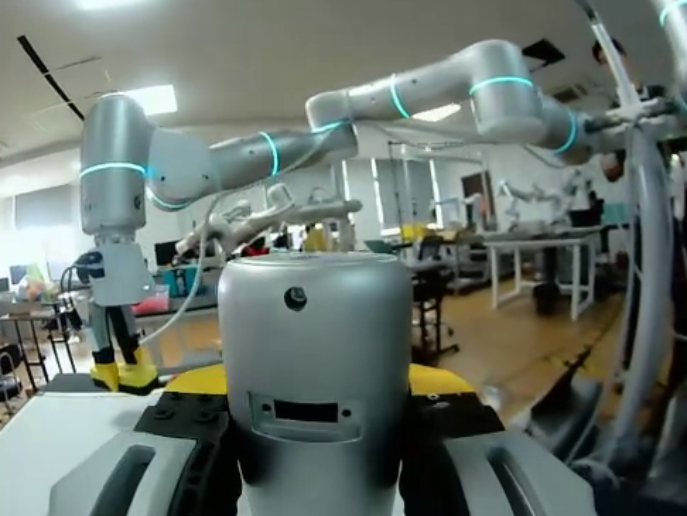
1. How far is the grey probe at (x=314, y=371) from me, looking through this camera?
6.4cm
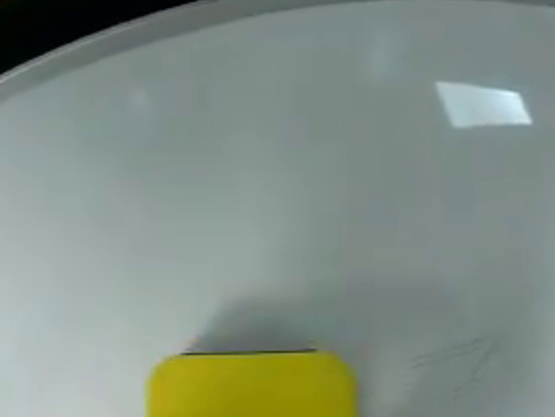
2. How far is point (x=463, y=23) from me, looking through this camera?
16.2cm
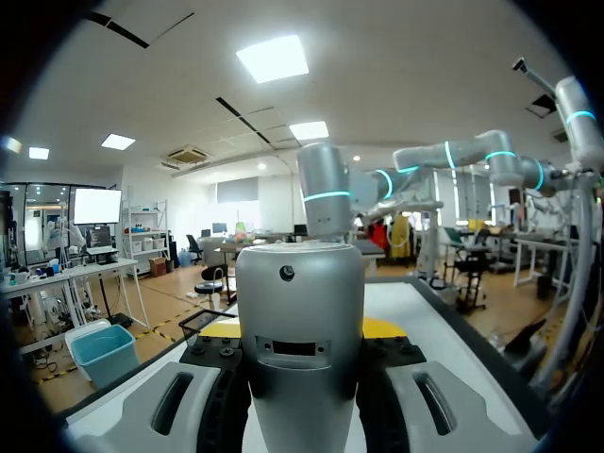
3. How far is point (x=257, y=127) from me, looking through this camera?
293.1cm
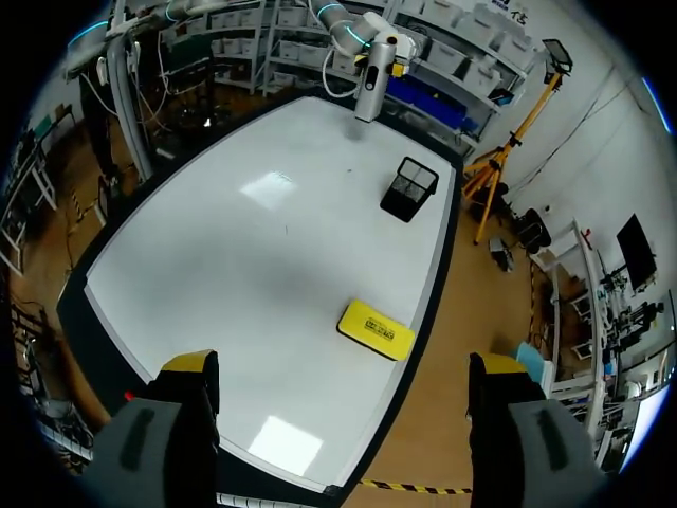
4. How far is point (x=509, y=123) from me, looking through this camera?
144.2cm
